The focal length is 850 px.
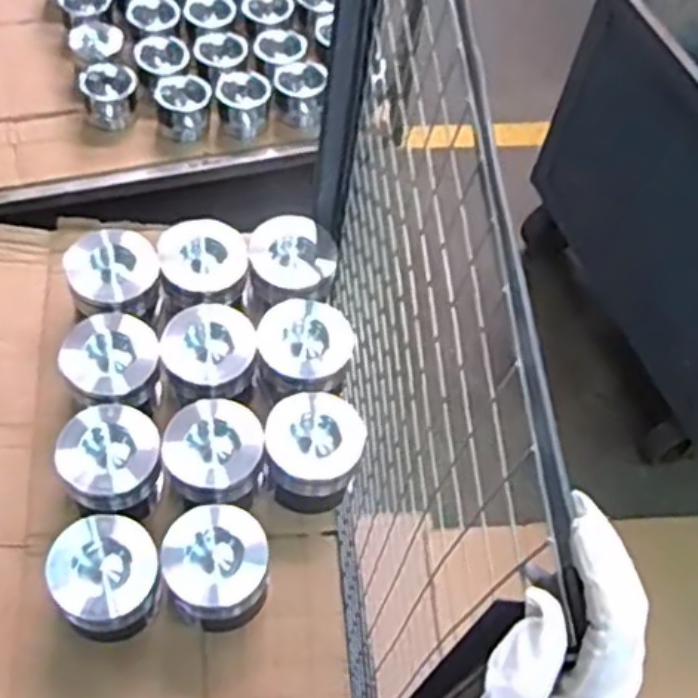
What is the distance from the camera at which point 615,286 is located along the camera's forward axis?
179.7 cm

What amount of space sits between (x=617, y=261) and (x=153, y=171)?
3.246 ft

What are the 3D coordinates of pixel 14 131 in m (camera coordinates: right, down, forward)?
(-0.730, -0.472, 1.861)

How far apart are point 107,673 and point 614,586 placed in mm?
698

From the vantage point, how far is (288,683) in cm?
90.2

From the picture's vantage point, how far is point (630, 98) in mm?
1611

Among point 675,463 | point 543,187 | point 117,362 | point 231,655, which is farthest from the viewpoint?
point 543,187

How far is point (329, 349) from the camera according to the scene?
1053mm

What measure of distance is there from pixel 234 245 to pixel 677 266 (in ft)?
2.920

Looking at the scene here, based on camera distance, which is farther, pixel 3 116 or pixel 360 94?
pixel 3 116

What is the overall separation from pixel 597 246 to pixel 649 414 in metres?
0.370

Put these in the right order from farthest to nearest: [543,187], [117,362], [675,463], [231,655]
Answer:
[543,187] > [675,463] > [117,362] > [231,655]

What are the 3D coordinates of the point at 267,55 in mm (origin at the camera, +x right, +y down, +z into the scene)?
(-186, -655, 1971)

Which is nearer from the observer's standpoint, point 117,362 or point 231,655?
point 231,655

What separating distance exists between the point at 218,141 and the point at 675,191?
94.9cm

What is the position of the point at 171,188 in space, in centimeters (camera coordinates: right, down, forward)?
(-39.3, -35.0, 188.9)

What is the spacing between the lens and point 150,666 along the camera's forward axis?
898 mm

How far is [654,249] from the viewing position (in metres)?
1.657

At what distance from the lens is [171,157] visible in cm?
187.2

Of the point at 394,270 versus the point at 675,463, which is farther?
the point at 675,463

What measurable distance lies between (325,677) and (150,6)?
162.9 centimetres

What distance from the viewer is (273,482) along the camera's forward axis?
100.1 centimetres

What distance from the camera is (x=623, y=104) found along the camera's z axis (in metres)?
1.635
